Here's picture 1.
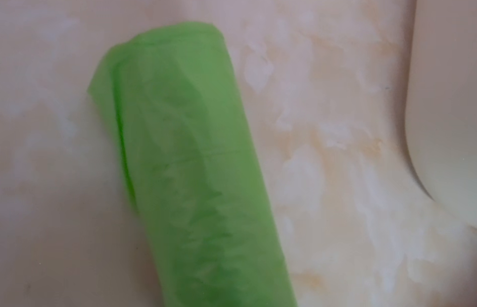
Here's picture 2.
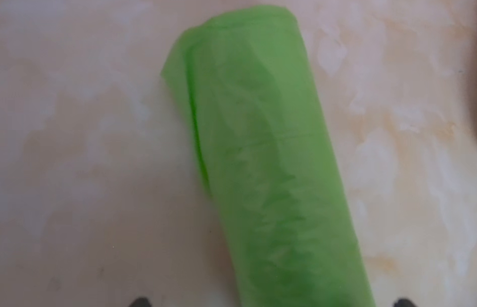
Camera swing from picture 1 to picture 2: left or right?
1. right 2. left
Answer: 2
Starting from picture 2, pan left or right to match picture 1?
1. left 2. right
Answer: 2
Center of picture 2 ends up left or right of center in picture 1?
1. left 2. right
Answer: 1
